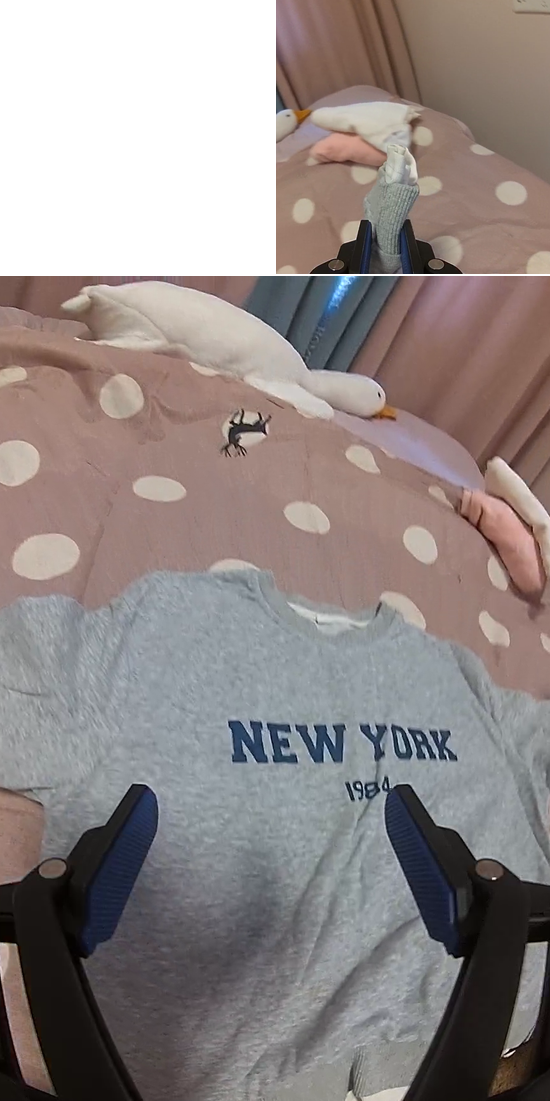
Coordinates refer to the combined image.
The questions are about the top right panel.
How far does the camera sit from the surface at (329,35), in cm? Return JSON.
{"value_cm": 108.9}

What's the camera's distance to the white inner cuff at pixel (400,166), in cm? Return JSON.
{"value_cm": 11.4}

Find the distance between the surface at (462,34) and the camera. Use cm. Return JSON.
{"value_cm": 97.0}

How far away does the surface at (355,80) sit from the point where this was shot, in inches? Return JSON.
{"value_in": 49.6}

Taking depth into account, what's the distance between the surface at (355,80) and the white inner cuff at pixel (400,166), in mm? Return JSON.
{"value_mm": 1260}

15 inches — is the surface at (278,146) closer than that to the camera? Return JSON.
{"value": false}

